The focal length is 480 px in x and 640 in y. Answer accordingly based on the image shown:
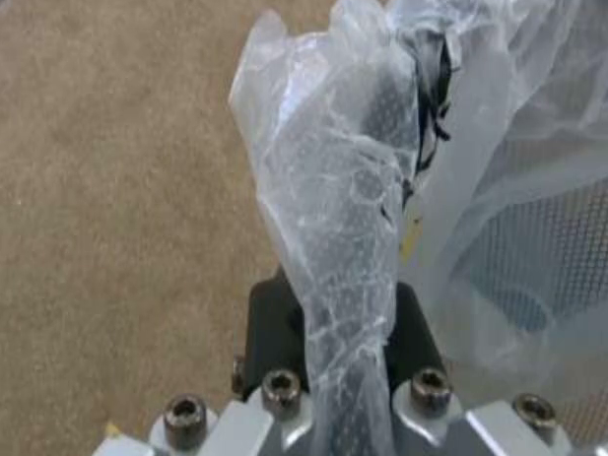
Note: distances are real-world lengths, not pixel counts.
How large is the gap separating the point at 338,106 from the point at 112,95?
1.596ft

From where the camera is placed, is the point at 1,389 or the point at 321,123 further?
the point at 1,389

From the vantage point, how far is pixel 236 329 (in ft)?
1.48

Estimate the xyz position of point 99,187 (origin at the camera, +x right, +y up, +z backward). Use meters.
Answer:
(-0.207, 0.031, -0.481)

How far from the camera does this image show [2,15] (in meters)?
0.56

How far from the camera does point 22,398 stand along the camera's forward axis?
1.192ft

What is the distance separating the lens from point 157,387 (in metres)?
0.40

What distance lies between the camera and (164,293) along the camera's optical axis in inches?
17.57

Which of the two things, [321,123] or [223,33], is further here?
[223,33]

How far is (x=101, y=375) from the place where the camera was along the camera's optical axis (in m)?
0.39

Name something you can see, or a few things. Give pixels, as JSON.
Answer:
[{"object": "clear plastic bag", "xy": [340, 245]}]

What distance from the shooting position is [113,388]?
389 mm

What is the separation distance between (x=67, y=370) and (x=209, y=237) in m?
0.17

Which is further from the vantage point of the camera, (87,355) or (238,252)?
(238,252)

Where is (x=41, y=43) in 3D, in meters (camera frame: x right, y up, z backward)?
(-0.303, 0.160, -0.553)

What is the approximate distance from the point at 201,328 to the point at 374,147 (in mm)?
345

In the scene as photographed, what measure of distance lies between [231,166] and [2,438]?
0.30 m

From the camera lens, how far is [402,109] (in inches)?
5.01
